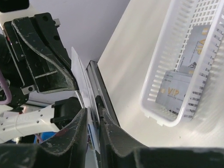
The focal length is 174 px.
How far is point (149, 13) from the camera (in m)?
0.443
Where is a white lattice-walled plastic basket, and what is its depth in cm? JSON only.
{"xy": [161, 55], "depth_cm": 33.6}
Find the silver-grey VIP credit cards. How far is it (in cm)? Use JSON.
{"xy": [177, 93], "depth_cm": 30.8}
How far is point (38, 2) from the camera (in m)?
0.575
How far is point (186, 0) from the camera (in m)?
0.324
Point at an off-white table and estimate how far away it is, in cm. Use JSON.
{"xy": [133, 69], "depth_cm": 45.8}
